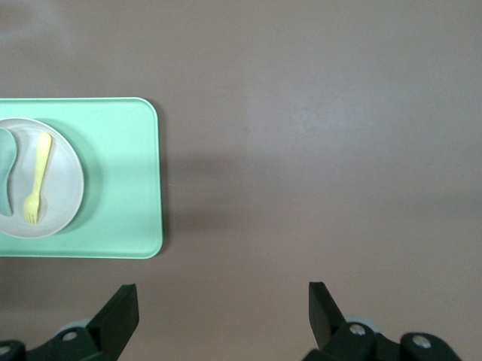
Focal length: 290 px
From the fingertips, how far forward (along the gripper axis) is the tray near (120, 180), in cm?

Approx. 32.3 centimetres.

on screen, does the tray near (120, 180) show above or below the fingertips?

Above.

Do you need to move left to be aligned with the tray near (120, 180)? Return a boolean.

True

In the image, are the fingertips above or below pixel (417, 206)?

Below.

